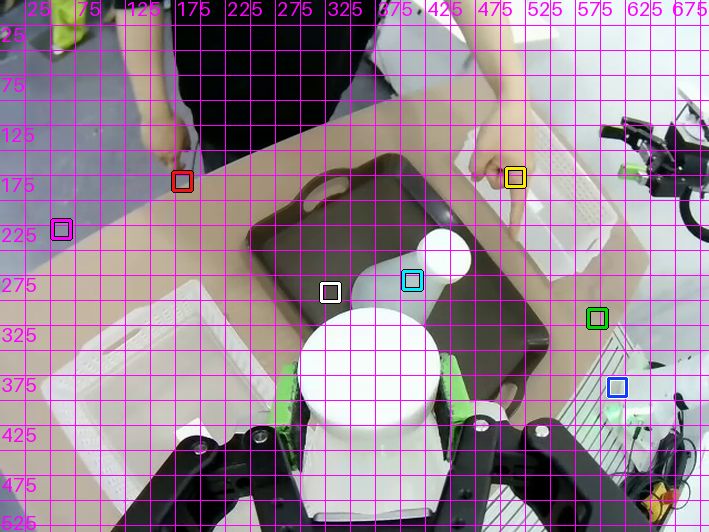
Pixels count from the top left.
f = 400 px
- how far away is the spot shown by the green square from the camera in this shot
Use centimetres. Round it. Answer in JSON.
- {"result_cm": 65}
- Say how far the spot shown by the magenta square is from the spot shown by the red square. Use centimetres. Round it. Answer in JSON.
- {"result_cm": 49}
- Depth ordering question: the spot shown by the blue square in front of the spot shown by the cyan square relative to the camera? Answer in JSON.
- {"result": false}
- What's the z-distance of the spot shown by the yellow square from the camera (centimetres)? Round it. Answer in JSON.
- {"result_cm": 42}
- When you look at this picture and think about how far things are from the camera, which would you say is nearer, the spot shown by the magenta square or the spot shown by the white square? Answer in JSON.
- {"result": "spot shown by the white square"}
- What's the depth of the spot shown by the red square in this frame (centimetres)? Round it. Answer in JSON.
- {"result_cm": 134}
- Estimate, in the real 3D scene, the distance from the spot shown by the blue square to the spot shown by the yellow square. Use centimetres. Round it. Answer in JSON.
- {"result_cm": 72}
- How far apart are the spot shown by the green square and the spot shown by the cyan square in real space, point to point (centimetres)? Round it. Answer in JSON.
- {"result_cm": 47}
